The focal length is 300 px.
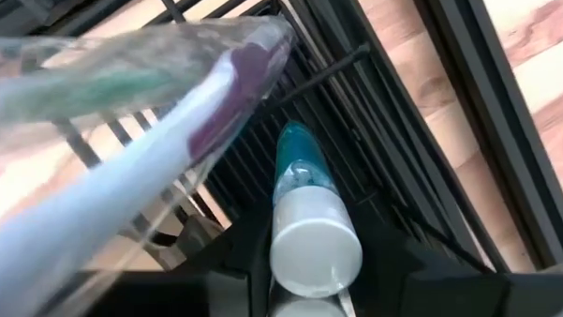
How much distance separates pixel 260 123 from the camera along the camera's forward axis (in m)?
0.168

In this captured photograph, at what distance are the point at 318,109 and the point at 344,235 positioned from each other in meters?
0.104

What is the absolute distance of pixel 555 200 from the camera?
6.74 inches

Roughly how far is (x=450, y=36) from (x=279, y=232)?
0.481ft

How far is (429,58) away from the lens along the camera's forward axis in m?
0.173

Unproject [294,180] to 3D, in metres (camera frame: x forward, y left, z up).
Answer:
(0.094, -0.004, -0.007)

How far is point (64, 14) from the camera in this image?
14.8cm

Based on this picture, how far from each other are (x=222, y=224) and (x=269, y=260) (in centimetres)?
9.8

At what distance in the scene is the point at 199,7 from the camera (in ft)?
0.520

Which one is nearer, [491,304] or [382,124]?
[491,304]

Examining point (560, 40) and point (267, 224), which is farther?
point (560, 40)

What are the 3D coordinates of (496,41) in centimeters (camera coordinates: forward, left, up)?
(15.4, -10.9, 5.9)

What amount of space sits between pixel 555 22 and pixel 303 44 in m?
0.144

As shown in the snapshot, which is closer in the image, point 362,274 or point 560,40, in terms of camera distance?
point 362,274

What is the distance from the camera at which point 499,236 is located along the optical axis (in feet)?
0.630

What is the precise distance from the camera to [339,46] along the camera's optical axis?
6.00 inches

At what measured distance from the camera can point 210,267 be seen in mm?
60

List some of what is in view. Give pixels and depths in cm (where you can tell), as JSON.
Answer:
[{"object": "teal tube", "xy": [306, 213], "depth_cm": 7.6}, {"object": "wrapped toothbrush", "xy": [137, 166]}]
